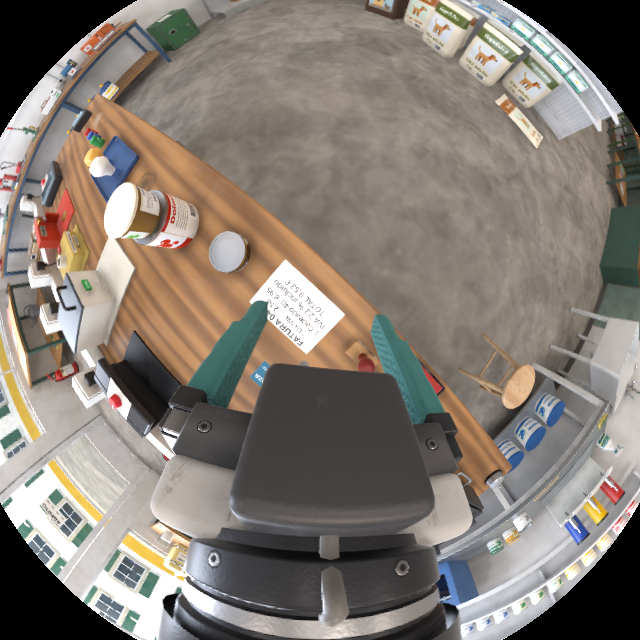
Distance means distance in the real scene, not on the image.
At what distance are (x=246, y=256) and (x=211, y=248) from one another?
0.073 meters

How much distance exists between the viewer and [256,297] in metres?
0.406

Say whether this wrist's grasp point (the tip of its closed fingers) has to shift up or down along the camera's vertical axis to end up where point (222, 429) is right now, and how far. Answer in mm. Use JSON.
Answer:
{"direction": "down", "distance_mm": 33}

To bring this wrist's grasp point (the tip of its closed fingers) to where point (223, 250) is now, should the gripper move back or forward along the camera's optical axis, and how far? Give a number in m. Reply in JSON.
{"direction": "forward", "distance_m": 0.196}

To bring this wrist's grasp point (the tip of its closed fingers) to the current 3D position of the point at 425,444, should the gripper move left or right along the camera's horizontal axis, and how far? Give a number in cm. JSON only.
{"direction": "right", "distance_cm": 3.1}

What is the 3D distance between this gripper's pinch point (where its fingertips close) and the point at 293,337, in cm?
25.6

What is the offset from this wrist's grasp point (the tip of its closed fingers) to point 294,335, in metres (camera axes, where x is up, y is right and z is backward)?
(-0.031, -0.049, -0.248)

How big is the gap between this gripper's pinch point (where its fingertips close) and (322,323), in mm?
241

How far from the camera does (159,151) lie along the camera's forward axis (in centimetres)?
34.4

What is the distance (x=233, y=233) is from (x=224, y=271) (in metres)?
0.071

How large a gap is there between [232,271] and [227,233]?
2.80 inches

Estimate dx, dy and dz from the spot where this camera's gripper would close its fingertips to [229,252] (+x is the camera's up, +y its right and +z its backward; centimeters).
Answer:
(12.0, -16.4, -19.7)

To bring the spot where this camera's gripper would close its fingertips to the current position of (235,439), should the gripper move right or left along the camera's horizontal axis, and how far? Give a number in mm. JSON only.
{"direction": "left", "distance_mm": 23}

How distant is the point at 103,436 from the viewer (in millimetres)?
1551

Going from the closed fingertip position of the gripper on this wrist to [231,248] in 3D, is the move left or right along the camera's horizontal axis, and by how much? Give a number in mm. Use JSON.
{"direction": "left", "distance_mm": 160}

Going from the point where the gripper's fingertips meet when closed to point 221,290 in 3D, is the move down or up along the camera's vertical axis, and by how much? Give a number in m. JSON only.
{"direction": "up", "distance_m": 0.056}

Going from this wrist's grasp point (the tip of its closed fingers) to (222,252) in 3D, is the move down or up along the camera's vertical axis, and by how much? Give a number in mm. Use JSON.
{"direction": "up", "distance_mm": 121}

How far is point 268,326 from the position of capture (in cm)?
41.6

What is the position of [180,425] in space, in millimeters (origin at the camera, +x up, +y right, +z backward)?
(-35, -46, -58)

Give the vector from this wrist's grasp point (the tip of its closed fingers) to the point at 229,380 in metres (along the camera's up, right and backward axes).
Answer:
(-0.029, -0.041, 0.078)
